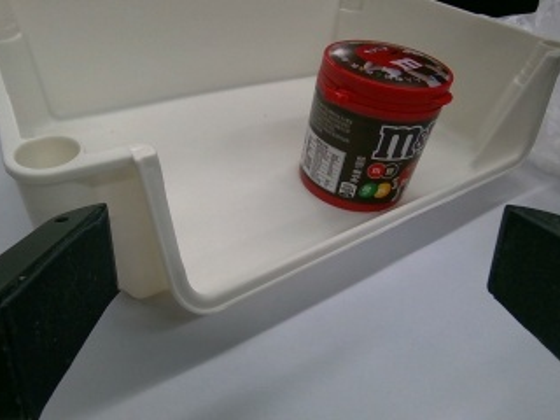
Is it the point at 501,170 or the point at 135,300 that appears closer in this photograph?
the point at 135,300

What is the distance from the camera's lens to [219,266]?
18.0 cm

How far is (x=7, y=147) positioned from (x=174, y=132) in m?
0.166

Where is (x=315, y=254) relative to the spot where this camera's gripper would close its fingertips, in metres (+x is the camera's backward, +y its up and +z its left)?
(-0.043, -0.011, -0.010)

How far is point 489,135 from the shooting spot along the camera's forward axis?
0.263 m

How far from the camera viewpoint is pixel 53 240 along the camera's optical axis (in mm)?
69

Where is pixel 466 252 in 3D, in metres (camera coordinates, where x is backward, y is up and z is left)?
(-0.208, -0.023, -0.100)

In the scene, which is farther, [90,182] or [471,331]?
[471,331]

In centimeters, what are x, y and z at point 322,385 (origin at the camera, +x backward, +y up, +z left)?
(-14.7, -6.8, -1.6)

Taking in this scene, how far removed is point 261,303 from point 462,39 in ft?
0.785

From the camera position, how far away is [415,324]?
0.172 meters

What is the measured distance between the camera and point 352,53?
0.191 meters

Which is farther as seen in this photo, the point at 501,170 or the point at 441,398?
the point at 501,170

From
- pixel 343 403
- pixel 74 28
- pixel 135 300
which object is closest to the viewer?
pixel 343 403

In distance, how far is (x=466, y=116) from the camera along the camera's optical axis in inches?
11.28

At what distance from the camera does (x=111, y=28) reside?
24.2 cm

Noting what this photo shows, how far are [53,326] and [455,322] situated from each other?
0.542 ft

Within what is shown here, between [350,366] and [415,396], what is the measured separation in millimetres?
26

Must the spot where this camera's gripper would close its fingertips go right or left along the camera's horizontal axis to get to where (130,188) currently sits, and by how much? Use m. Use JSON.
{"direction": "left", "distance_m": 0.048}

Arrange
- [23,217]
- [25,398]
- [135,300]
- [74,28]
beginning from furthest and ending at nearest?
[74,28] > [23,217] > [135,300] > [25,398]

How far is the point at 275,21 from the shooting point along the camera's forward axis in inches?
12.10

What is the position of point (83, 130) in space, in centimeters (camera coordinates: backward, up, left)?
(-24.6, 5.3, 13.1)

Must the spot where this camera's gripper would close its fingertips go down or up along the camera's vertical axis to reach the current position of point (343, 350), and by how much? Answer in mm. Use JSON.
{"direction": "down", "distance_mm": 51}

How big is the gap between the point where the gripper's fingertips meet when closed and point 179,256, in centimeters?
3.8

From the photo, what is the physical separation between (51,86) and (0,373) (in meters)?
0.237

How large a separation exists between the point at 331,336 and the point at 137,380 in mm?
80

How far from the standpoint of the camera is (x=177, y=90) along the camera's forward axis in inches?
11.38
